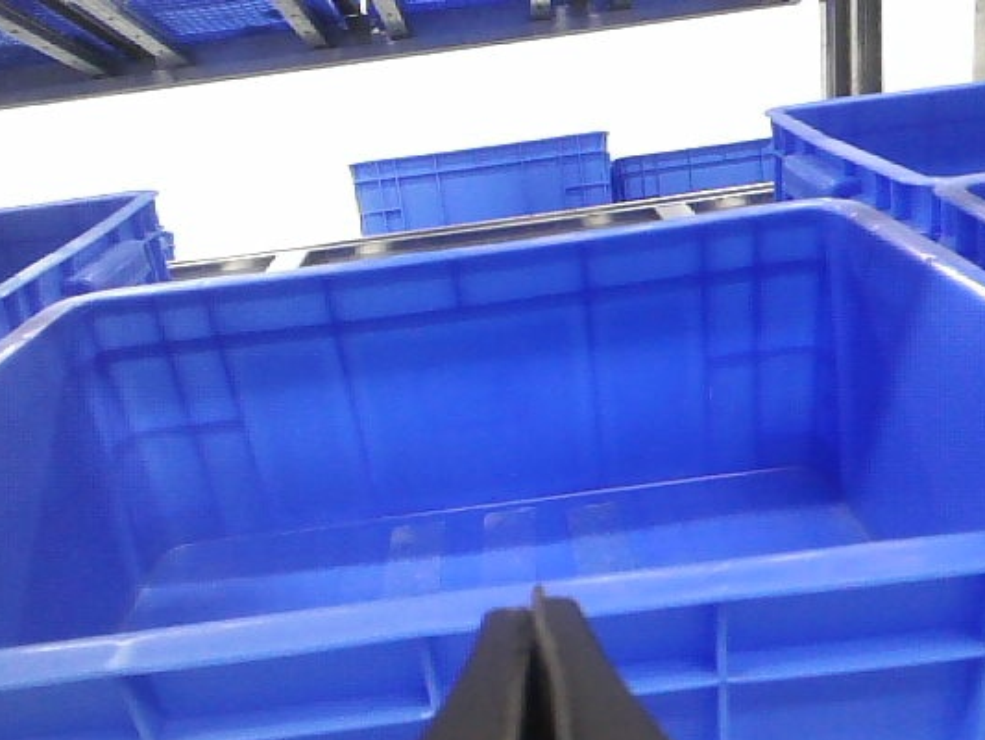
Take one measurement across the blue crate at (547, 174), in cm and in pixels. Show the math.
Real size ≈ 41.8 cm
Opposite edges: (357, 199), (608, 167)
Apparent size = √((608 - 357)² + (199 - 167)²) = 253 px
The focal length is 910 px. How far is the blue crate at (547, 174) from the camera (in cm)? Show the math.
Distance = focal length · real size / apparent size = 910 · 41.8 / 253 = 150.3 cm
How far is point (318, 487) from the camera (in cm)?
54.0
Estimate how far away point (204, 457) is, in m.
0.528
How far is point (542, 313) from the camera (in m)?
0.500
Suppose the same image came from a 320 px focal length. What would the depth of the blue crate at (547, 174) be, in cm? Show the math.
Distance = focal length · real size / apparent size = 320 · 41.8 / 253 = 52.9 cm
